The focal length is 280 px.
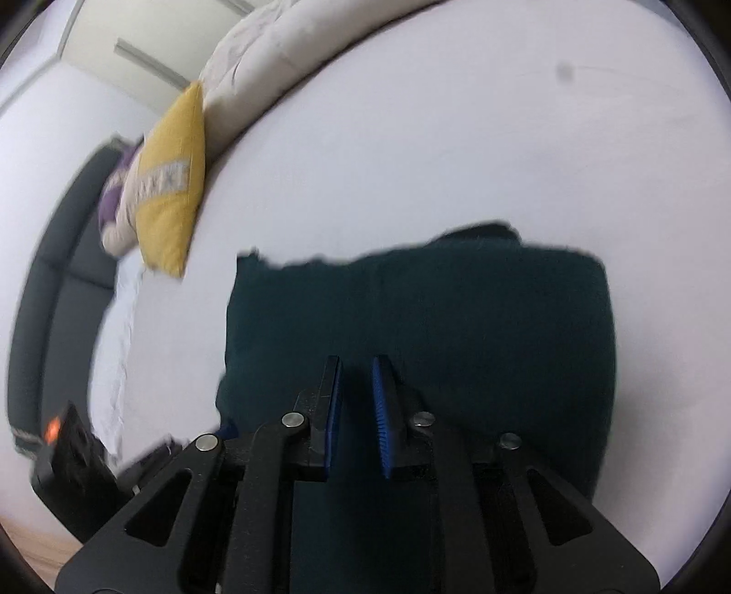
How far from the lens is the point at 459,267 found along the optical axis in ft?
0.37

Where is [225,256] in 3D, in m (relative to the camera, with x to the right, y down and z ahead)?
(-0.174, -0.056, 0.330)

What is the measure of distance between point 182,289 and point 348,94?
1.311 feet

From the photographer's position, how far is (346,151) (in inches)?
9.34

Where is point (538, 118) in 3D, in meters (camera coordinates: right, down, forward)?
(0.112, -0.114, 0.125)

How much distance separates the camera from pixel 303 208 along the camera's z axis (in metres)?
0.25

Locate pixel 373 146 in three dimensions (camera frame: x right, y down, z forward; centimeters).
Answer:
(1.0, -13.0, 21.5)

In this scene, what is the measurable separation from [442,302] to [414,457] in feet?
0.21

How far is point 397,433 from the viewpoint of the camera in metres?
0.07

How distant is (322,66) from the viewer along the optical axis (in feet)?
1.24

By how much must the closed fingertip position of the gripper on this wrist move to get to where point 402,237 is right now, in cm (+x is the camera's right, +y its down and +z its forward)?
(2.3, -7.4, 3.7)

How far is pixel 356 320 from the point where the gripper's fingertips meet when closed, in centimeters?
3.0

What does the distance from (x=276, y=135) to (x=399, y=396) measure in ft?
1.44

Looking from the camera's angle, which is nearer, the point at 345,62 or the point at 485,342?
the point at 485,342

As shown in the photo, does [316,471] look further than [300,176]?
No

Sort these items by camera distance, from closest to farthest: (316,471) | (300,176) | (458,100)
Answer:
(316,471), (458,100), (300,176)

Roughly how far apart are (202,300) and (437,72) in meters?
0.39

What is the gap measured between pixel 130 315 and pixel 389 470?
1.13 m

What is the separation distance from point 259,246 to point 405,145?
0.577 ft

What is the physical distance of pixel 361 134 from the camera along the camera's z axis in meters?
0.23

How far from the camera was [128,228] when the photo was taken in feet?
2.56

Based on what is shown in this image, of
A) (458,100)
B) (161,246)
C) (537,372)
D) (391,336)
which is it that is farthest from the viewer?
(161,246)

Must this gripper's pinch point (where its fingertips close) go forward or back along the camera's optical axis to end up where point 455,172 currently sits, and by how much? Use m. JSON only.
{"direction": "forward", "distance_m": 0.026}

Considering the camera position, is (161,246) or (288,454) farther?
(161,246)

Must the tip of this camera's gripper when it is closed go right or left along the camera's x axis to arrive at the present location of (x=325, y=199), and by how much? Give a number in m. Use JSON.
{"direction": "left", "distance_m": 0.032}

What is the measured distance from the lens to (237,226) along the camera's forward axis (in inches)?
13.32

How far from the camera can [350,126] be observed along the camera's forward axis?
0.823ft
